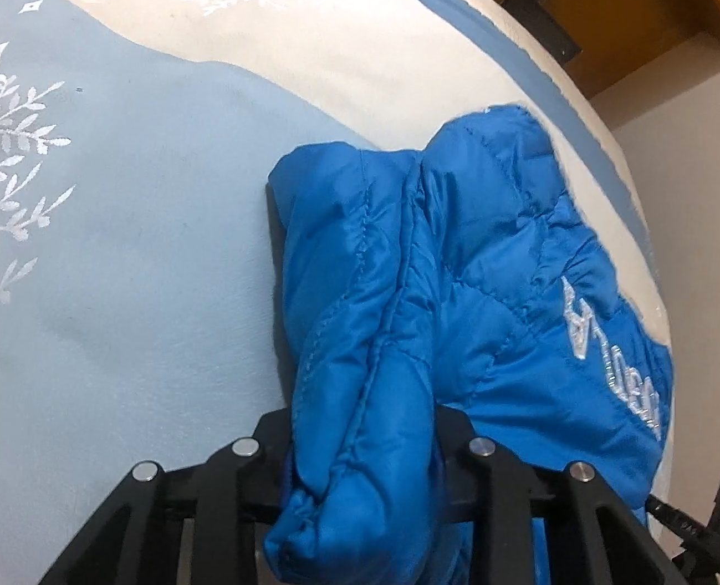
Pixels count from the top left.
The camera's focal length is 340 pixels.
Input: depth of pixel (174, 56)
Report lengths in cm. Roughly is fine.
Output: approximately 14 centimetres
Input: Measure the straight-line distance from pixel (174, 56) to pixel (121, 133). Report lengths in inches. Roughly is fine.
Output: approximately 3 inches
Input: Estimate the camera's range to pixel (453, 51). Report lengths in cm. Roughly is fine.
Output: approximately 32 centimetres
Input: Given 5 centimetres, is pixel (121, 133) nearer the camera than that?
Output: no
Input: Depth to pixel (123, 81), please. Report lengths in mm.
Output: approximately 124 millimetres
